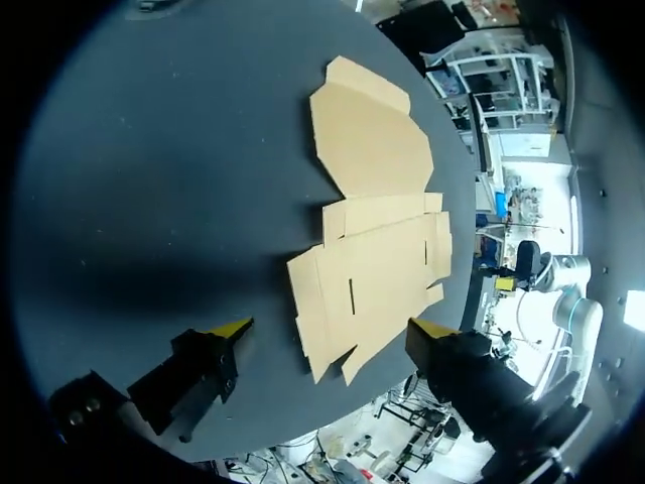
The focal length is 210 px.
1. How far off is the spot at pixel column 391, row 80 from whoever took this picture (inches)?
10.4 inches
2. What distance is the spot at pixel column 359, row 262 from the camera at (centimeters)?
23.7 centimeters
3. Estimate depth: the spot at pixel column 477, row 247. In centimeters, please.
333.3 centimeters
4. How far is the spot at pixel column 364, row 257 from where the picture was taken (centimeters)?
24.2 centimeters
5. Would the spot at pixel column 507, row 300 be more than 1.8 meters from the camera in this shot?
yes
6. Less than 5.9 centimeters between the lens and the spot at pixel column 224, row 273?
no
